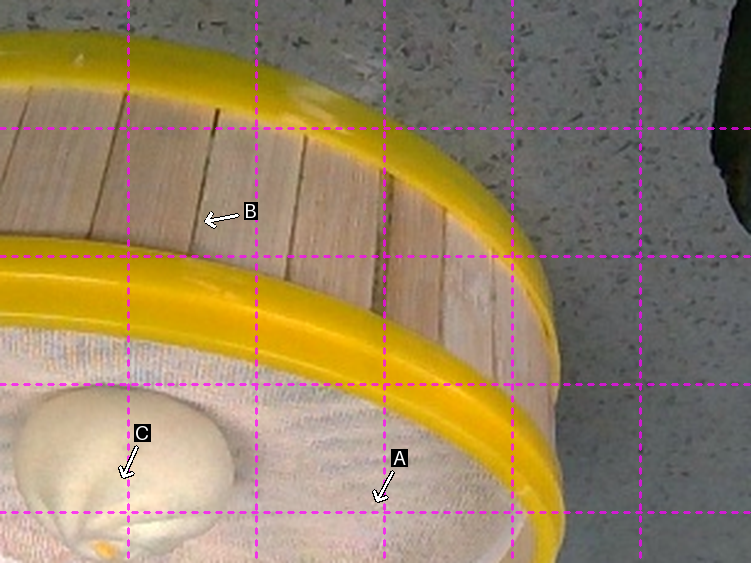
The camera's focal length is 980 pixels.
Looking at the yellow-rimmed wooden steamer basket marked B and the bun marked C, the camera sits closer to the yellow-rimmed wooden steamer basket.
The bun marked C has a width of 5.7 centimeters.
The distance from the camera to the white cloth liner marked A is 30.9 centimeters.
